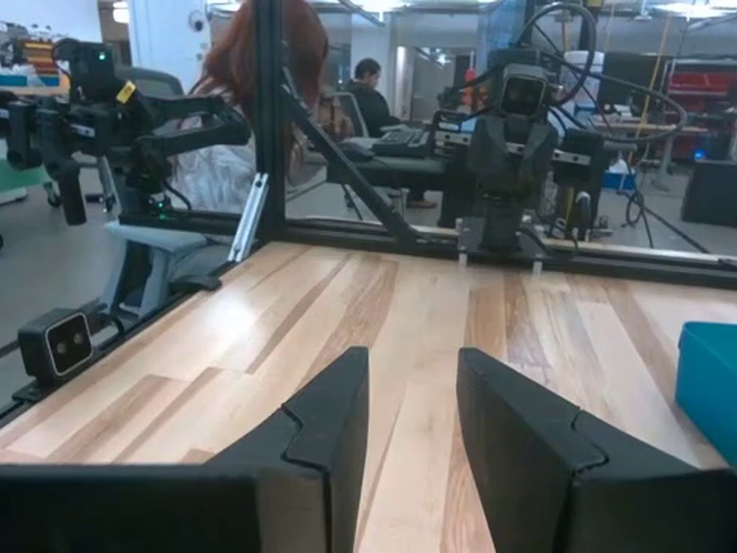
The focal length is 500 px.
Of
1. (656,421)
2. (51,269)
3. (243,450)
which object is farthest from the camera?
(51,269)

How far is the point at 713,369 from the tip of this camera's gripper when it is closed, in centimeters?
36.5

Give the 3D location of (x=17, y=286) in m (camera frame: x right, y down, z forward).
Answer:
(-1.892, 0.054, 2.644)

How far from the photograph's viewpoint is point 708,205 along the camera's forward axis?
3780 millimetres

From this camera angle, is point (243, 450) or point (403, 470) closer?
point (243, 450)

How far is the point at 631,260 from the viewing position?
0.740m

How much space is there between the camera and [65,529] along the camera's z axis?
1.43 inches

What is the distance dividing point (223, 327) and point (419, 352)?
206 millimetres

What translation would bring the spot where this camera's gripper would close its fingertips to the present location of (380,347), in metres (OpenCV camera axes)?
(0.001, 0.052, 0.386)

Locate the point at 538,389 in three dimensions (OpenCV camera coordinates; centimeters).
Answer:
(2.8, 1.9, 8.3)

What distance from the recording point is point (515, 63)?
1.906 feet

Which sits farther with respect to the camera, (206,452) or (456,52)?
(456,52)

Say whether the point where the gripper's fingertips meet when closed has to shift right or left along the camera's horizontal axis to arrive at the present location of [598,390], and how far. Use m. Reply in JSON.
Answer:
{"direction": "right", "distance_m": 0.193}

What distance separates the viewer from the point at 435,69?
369.2 cm

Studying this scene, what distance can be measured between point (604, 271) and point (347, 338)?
1.380ft

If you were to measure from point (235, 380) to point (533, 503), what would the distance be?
0.389 meters

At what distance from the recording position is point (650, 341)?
531 mm

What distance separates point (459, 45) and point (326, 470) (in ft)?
13.051

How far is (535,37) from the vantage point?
2.029 feet

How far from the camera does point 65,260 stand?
3028 mm

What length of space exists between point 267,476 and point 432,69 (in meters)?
4.006

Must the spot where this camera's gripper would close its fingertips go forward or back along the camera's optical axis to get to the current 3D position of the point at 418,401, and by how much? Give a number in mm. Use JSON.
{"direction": "forward", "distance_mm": 302}

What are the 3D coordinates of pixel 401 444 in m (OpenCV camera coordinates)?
(0.024, 0.123, 0.361)

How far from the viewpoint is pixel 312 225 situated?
83.7 centimetres

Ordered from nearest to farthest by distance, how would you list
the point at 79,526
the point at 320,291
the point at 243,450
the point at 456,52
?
the point at 79,526, the point at 243,450, the point at 320,291, the point at 456,52

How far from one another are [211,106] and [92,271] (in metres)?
2.572

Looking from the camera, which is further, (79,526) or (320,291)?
(320,291)
